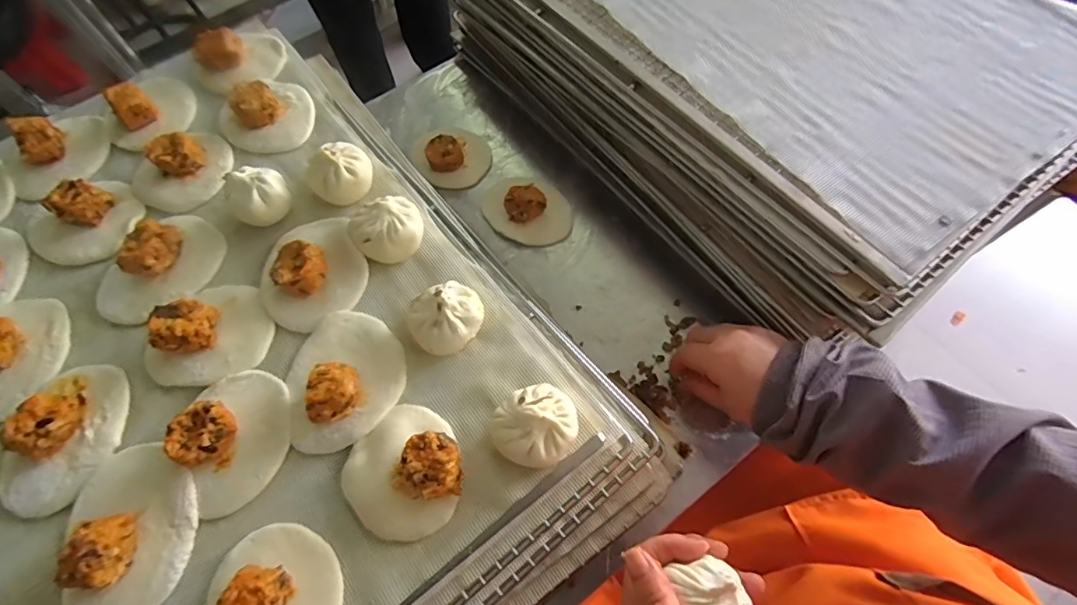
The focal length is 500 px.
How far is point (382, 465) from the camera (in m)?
0.327
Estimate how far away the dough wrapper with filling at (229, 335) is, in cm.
39.0
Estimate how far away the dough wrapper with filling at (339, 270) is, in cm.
41.6
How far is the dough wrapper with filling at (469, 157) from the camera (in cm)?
59.8
